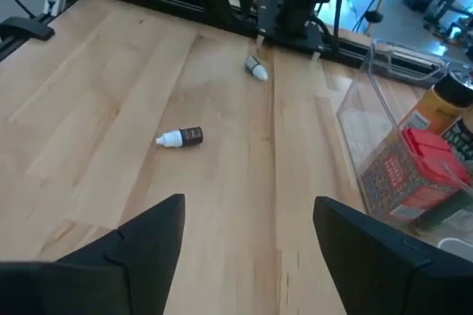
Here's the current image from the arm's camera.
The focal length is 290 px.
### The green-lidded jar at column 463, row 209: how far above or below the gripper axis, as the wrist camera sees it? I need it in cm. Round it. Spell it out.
Down eight centimetres

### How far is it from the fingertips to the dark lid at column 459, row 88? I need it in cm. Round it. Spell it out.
Thirty-four centimetres

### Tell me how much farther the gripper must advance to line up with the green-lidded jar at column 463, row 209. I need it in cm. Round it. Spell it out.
Thirteen centimetres

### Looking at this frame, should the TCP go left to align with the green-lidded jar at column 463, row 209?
No

